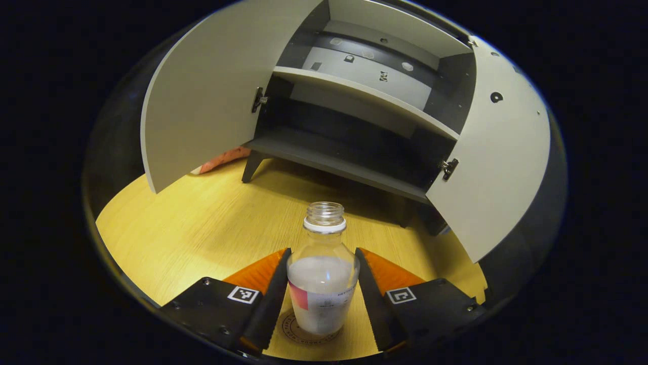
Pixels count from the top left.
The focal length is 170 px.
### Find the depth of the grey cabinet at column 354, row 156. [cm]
41 cm

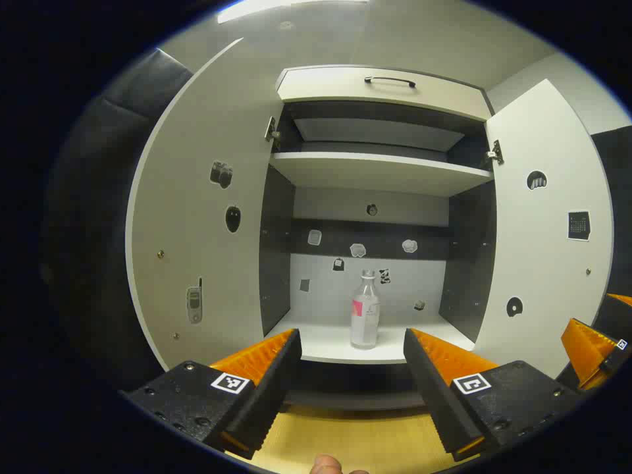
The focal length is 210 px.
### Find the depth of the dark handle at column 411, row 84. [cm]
32 cm

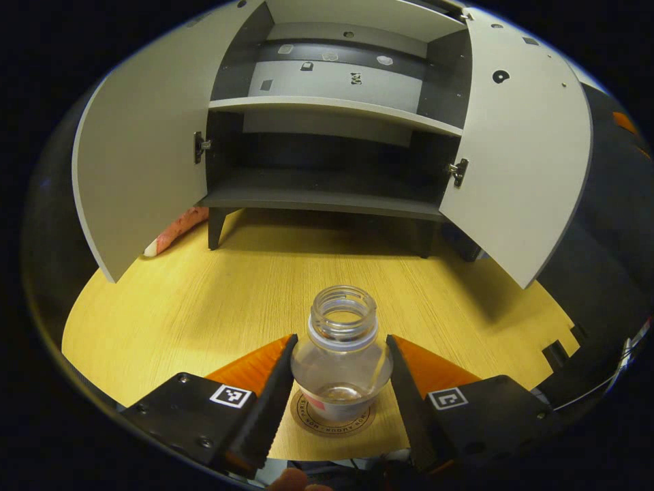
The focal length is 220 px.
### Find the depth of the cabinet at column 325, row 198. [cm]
37 cm

